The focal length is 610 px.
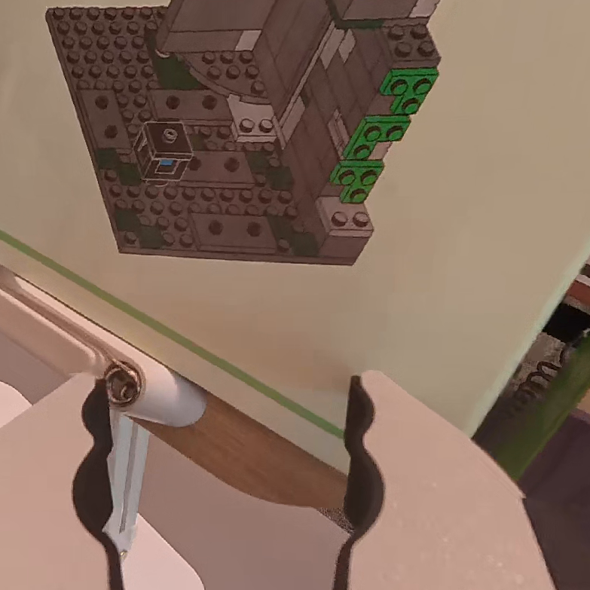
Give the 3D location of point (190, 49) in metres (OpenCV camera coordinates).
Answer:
(-0.028, -0.060, 0.168)

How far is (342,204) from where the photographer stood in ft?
0.51

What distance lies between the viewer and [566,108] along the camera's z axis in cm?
14.7

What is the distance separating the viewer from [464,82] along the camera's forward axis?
0.15 meters

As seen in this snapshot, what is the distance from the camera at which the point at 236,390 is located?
0.15 metres

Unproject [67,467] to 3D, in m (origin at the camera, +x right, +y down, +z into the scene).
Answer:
(-0.037, 0.028, 0.090)

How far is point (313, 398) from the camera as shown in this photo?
148 millimetres

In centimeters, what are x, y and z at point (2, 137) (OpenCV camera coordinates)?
(-8.4, -4.3, 17.7)

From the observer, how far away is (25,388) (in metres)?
0.39

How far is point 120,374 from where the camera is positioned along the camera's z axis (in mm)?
149

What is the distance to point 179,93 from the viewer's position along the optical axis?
0.546 ft

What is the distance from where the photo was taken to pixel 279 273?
0.15m
